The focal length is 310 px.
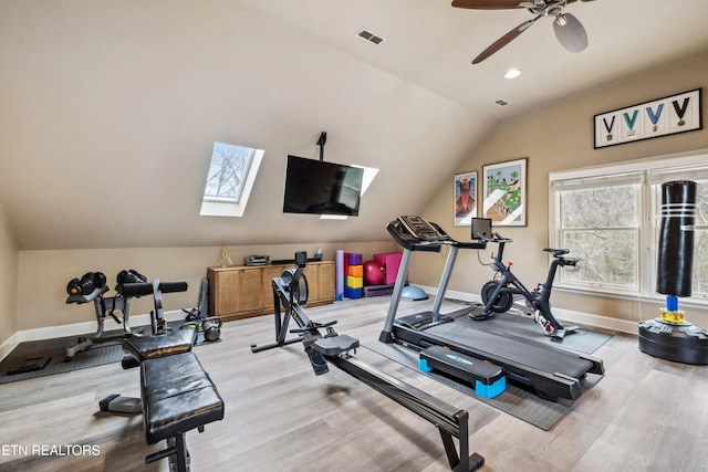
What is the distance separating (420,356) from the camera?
3.00 meters

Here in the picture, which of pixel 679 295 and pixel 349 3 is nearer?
pixel 349 3

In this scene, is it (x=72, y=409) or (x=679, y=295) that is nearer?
(x=72, y=409)

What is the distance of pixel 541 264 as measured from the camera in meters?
5.00

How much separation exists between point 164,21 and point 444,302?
18.4ft

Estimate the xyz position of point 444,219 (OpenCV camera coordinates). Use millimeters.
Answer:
(1855, -341, 6457)

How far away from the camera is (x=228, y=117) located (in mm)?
3615

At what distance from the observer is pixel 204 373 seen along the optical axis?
167cm

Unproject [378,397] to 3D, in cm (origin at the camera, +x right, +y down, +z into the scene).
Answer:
(20, 130, 252)

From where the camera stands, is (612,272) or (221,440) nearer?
(221,440)

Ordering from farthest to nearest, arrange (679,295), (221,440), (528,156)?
(528,156)
(679,295)
(221,440)

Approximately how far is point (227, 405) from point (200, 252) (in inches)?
124

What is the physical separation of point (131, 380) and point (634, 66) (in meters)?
6.42

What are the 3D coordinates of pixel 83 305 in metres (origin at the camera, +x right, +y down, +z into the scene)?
(-3.68, 0.95, 4.27)

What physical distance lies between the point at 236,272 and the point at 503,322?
4.07 meters

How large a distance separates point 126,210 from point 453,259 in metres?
4.17

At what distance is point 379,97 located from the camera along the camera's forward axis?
4.15 metres

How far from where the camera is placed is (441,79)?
4000 mm

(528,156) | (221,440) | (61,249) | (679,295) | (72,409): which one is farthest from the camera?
(528,156)

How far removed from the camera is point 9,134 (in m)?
2.89

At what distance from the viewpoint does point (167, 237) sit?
181 inches

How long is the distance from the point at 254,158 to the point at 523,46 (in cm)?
350

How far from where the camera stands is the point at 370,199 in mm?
5840
